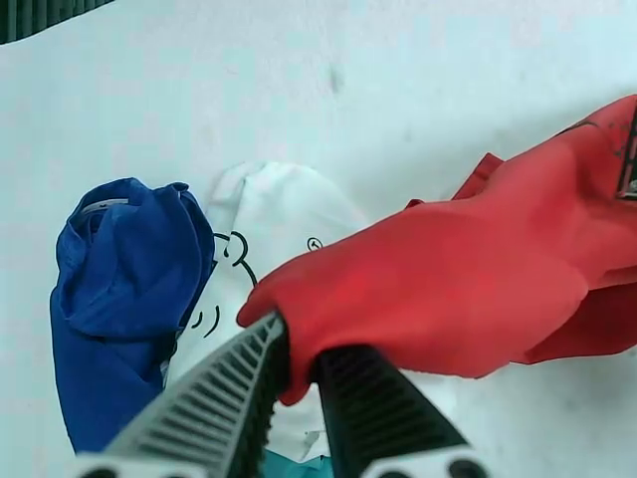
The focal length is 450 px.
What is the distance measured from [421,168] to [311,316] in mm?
231

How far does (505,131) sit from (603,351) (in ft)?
0.498

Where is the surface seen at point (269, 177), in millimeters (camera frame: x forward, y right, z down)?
(329, -37, -45)

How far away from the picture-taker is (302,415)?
24.3cm

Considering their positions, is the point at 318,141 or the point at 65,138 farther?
the point at 65,138

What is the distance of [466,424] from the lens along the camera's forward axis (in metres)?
0.291

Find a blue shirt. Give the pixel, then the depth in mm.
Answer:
(120, 289), 327 mm

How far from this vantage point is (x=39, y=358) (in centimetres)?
39.9

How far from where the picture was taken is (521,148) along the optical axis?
0.306 metres

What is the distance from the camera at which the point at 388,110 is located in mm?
338

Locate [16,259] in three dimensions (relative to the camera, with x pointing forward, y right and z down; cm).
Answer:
(42.4, -28.5, 1.9)

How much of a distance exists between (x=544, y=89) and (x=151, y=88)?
323mm

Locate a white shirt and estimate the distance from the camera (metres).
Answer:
[274, 213], 0.303 metres

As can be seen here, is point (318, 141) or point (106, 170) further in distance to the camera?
point (106, 170)

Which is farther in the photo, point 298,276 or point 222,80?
point 222,80

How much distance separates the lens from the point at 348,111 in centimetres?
34.7

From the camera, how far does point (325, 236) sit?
1.001 feet

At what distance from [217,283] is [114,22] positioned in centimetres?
31.1

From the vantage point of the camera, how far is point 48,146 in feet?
1.422
